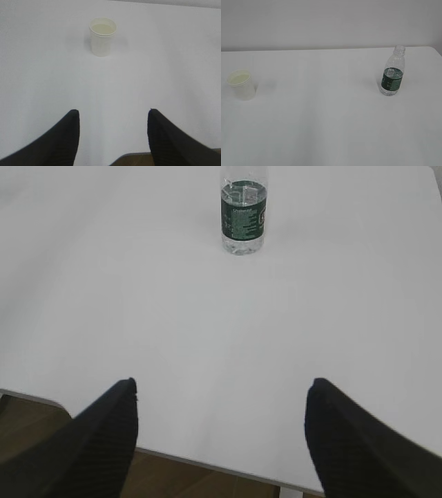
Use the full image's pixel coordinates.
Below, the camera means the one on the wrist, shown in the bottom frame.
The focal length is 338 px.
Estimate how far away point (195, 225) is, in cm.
52.9
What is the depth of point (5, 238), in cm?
51.8
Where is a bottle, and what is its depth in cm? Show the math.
Location: (243, 213)
Endpoints: (220, 210), (265, 210)
Size in the image = 265 - 220 = 45 px
Actual size ~ 5.9 cm
Depth = focal length * actual size / size in the image = 338 * 5.9 / 45 = 44.3 cm
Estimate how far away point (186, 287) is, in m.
0.452
